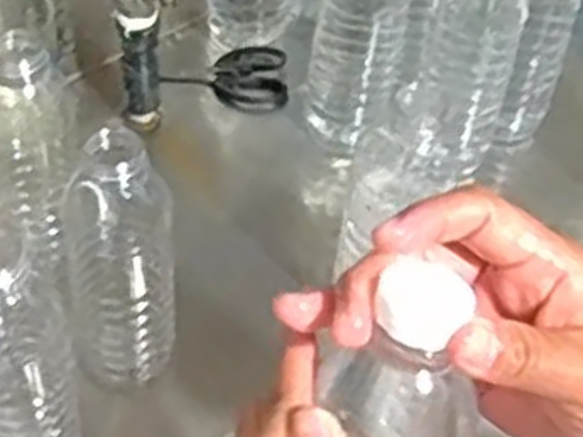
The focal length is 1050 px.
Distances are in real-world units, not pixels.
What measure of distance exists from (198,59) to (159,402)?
0.31 meters

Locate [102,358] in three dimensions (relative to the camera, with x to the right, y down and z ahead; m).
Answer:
(-0.111, 0.082, 0.611)

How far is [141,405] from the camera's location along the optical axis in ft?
2.01

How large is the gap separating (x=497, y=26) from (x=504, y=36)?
0.035 ft

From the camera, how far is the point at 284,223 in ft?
2.29

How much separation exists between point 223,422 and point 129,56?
259 mm

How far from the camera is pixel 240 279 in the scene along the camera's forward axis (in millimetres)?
659

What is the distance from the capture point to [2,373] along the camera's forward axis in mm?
548

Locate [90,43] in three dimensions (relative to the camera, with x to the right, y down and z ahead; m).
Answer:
(-0.152, -0.133, 0.778)

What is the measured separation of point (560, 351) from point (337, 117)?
40.2 cm

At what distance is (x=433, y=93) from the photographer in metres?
0.70

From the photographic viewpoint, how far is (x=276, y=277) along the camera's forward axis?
0.67 meters

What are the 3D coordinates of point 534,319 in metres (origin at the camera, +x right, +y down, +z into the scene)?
(0.081, 0.034, 0.368)

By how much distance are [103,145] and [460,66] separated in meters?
0.28

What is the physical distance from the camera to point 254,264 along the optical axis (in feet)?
2.19

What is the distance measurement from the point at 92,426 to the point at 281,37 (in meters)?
0.36

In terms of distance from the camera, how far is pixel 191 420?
603mm

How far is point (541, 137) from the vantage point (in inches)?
30.64

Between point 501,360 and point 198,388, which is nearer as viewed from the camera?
point 501,360
